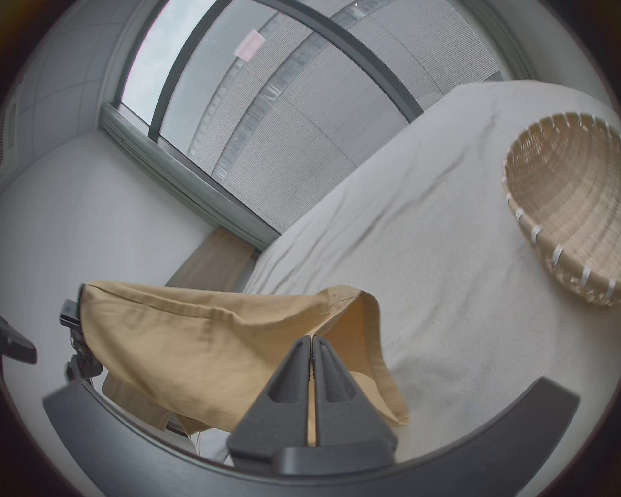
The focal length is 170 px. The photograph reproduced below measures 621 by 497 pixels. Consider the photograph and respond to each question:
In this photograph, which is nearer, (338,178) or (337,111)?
(337,111)

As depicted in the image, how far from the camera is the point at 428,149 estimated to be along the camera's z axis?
43.0 cm

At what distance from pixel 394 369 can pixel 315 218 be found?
81.3cm

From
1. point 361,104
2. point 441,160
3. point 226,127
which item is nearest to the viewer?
point 441,160

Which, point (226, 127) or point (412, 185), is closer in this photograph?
point (412, 185)

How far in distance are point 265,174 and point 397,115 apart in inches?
40.34

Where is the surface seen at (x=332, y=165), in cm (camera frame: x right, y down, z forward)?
(16.1, -59.4, 110.0)

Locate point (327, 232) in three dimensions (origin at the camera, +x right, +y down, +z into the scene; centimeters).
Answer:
(7.0, -6.9, 65.7)

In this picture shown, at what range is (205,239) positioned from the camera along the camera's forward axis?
122.1cm

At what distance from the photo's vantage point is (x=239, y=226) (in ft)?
4.408

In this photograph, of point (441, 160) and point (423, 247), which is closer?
point (423, 247)

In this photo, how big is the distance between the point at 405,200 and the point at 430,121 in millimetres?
548

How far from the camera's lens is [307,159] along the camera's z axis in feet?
3.616

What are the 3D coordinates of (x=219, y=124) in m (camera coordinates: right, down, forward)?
(-0.688, -0.947, 0.988)

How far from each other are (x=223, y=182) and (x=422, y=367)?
160.9cm

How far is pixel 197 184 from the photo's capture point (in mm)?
1129

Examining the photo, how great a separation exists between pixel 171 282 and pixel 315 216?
101.7cm

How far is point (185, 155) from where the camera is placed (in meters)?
1.157

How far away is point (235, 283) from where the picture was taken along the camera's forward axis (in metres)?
1.197

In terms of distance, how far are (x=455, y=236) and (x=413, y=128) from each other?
29.48 inches

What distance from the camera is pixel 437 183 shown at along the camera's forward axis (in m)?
0.322

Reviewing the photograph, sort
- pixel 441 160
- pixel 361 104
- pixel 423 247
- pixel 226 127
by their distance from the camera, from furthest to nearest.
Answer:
pixel 226 127 → pixel 361 104 → pixel 441 160 → pixel 423 247

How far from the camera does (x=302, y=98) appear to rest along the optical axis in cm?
84.9
